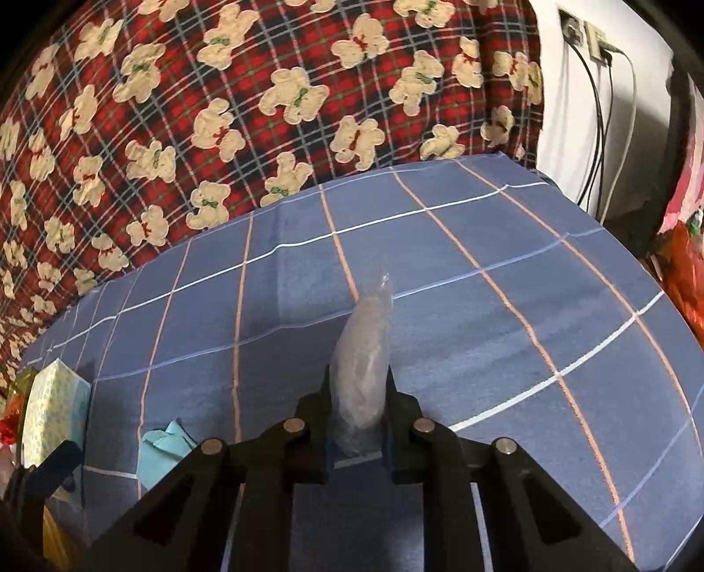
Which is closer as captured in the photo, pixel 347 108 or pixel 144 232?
pixel 347 108

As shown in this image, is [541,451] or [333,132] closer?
[541,451]

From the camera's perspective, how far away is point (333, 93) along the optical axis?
0.227 m

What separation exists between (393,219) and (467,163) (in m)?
0.159

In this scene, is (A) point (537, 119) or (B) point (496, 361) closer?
(B) point (496, 361)

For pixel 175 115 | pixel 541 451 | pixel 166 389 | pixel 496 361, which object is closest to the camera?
pixel 541 451

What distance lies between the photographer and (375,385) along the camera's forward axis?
0.084m

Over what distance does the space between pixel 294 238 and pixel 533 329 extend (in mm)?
206

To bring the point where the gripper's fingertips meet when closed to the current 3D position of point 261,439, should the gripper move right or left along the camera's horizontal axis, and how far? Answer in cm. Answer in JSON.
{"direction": "left", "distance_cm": 2.9}

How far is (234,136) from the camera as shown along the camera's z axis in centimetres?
23.7

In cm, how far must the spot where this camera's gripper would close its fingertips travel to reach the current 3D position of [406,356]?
3.1

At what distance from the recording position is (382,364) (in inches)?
3.45

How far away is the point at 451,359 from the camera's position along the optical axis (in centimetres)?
13.6

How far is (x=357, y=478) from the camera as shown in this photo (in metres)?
0.104

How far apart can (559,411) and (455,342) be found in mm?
72

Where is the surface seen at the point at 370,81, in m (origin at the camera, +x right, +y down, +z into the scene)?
(0.017, -0.243, 0.223)

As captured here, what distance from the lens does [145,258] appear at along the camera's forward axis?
30.1 cm

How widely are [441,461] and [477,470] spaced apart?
0.049ft

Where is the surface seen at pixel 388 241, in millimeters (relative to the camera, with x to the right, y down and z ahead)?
(27, -49, 212)

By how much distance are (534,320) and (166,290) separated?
0.322 meters

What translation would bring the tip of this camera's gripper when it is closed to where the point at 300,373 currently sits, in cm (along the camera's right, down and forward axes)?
(-3.2, 0.3, 1.8)

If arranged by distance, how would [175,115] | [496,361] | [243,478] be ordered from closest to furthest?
[243,478] → [496,361] → [175,115]

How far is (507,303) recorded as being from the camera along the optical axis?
5.93 inches

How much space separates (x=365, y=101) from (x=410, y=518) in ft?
1.160

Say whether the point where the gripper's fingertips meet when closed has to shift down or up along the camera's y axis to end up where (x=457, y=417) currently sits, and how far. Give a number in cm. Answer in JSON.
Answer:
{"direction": "down", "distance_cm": 1.8}

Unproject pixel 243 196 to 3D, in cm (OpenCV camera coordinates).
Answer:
(-13.8, -13.1, 29.6)

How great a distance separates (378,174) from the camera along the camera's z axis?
296 millimetres
